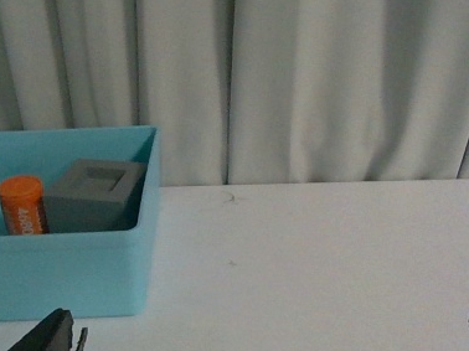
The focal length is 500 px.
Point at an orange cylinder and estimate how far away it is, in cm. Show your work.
Location: (20, 192)
Edges: (2, 207), (42, 203)
Span in pixels = sqrt((42 - 2)^2 + (207 - 203)^2) = 40 px
True span ≈ 4.2 cm
Distance from the camera = focal length * true span / span in pixels = 500 * 4.2 / 40 = 52.5 cm
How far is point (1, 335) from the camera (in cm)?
45.9
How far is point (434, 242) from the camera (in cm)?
57.2
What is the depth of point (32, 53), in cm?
57.9
